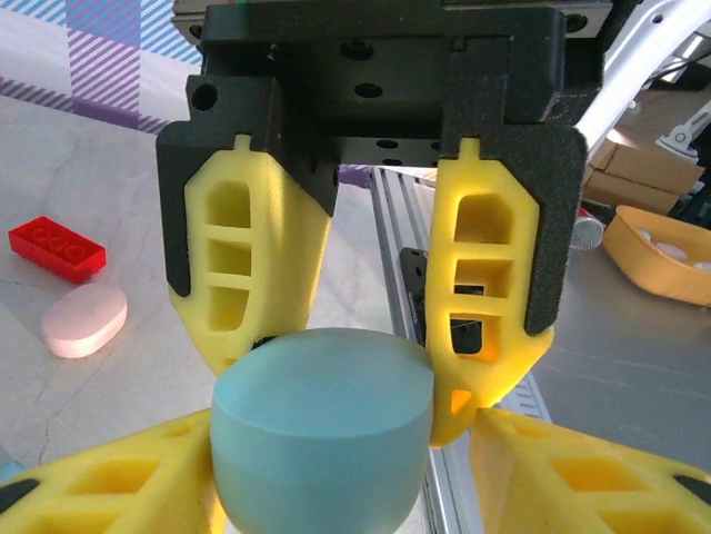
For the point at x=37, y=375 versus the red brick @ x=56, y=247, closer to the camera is the point at x=37, y=375.
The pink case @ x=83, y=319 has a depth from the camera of 30 centimetres.
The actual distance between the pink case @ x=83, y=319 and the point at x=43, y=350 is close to 3 centimetres.
